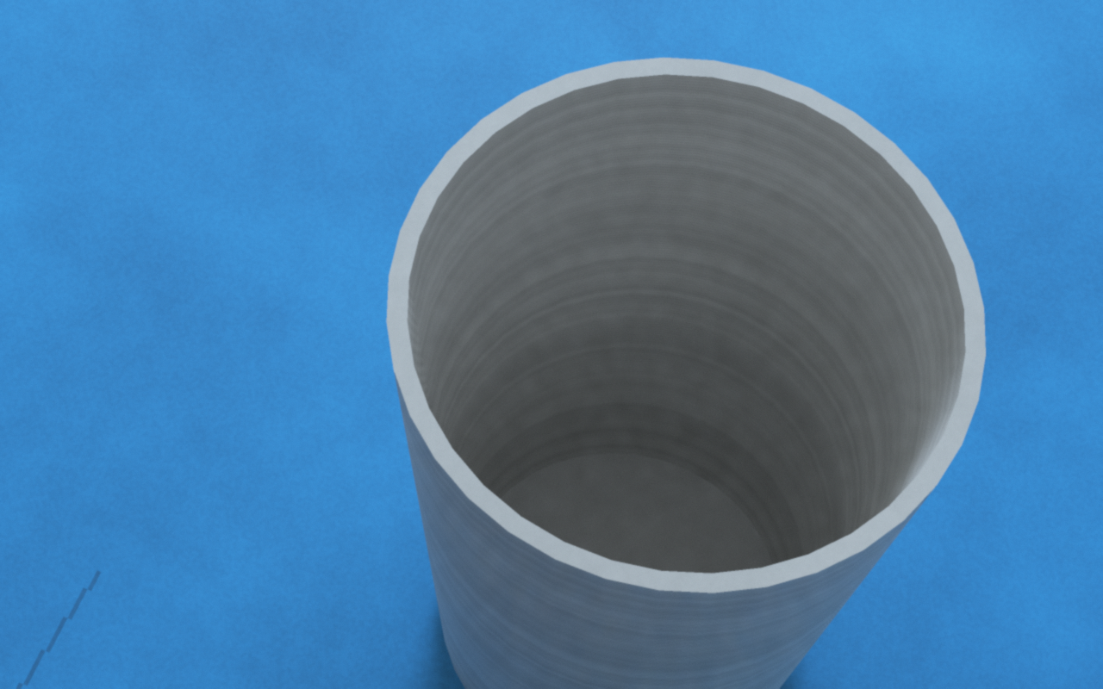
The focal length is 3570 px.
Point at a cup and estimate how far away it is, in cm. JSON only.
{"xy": [672, 374], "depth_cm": 60.5}
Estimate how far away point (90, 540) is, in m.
0.617
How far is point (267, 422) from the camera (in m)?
0.629
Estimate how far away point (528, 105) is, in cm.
53.4
